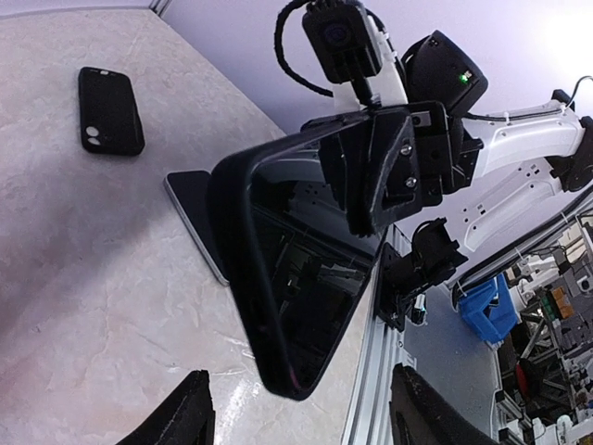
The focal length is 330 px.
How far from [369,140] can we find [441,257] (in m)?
0.382

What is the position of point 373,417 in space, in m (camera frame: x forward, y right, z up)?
(0.353, 0.095, -0.243)

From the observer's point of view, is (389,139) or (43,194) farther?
(43,194)

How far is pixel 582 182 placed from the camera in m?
0.351

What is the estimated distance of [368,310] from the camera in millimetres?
482

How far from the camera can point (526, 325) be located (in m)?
3.178

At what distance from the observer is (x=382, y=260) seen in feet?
1.958

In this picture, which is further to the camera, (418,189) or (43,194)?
(43,194)

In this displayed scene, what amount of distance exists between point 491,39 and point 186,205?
24.42 inches

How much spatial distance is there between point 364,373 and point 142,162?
377 mm

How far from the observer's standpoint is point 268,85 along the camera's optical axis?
669 millimetres

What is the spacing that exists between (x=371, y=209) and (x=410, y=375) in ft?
0.247

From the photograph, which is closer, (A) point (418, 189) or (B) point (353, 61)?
(B) point (353, 61)

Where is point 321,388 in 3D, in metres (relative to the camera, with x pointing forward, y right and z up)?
(0.330, 0.025, -0.183)

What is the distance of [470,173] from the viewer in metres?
0.307

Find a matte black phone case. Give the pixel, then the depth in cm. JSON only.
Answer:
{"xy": [109, 109], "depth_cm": 33.4}

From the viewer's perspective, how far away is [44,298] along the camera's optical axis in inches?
7.59

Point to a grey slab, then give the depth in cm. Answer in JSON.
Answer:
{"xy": [190, 211], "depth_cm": 34.2}

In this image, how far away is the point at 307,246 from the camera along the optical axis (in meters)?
0.111
